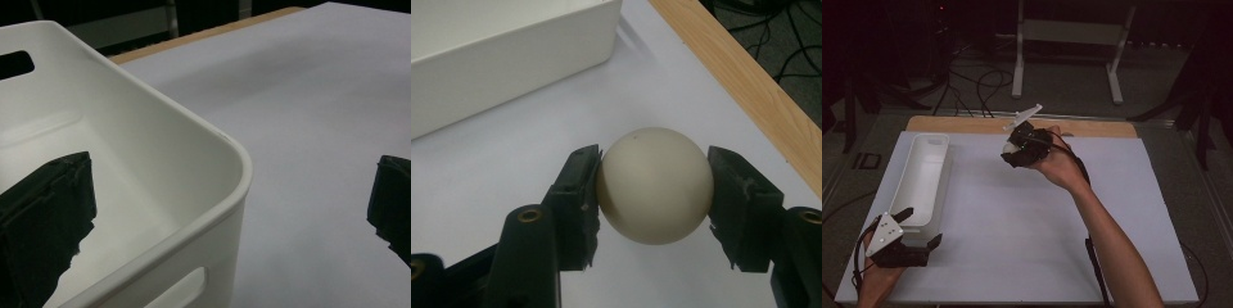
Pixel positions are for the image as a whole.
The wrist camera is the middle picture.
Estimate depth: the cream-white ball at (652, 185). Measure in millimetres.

~81mm

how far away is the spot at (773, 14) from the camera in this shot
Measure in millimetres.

~1363mm

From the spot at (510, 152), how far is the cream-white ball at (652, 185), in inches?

~9.2in

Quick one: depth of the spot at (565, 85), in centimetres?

~32.1cm

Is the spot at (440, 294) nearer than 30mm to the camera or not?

no

